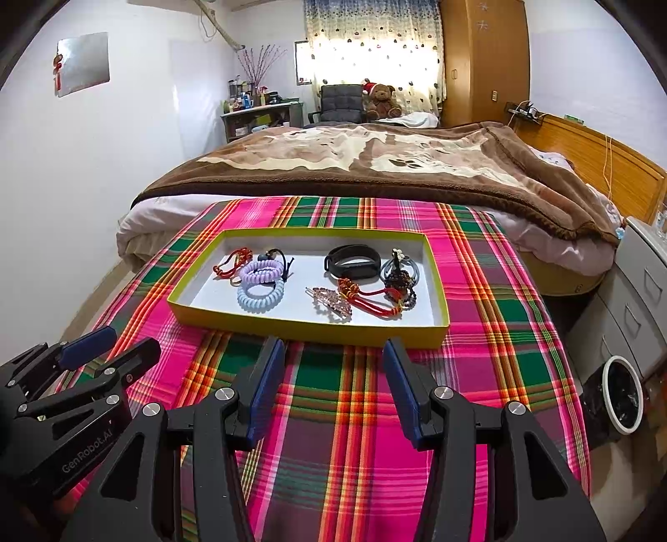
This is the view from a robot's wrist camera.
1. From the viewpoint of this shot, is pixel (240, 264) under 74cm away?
yes
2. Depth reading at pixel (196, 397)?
18.5cm
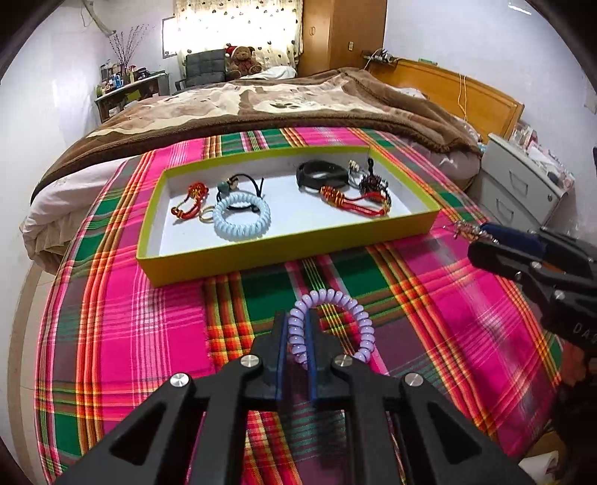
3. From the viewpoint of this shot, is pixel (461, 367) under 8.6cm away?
no
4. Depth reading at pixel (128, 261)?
17.7cm
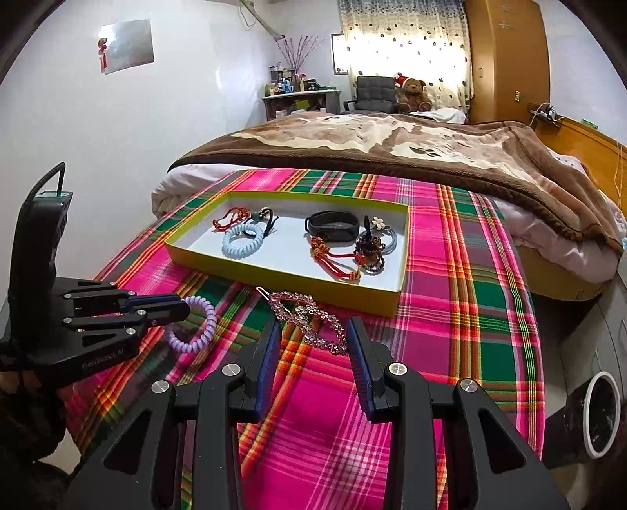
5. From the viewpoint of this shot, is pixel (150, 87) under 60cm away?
no
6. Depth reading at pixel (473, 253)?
24.6cm
